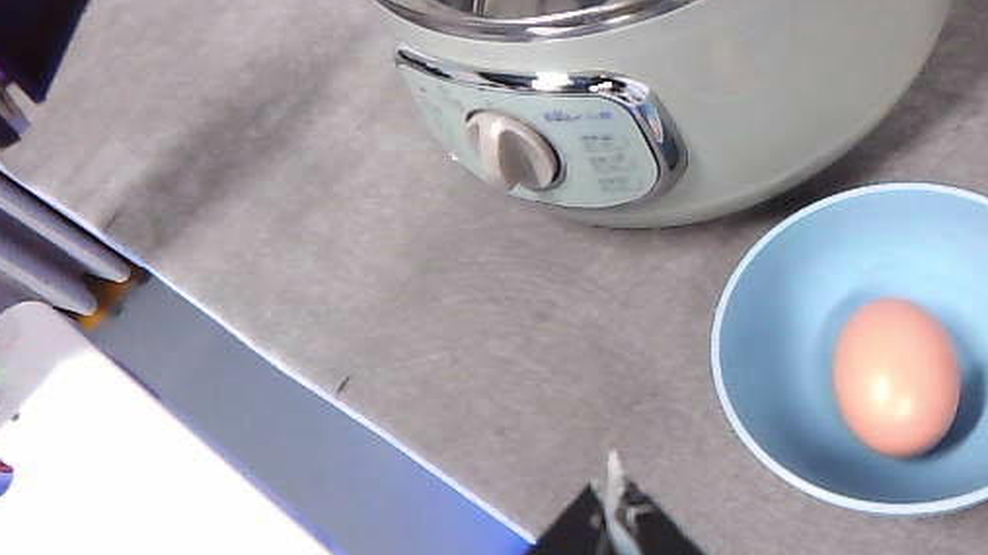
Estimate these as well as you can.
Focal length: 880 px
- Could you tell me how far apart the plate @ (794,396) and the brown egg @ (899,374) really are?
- ~1.7 inches
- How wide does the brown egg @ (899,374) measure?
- ~1.7 inches
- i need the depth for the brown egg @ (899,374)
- ~11.9 inches
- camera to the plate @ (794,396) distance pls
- ~13.1 inches
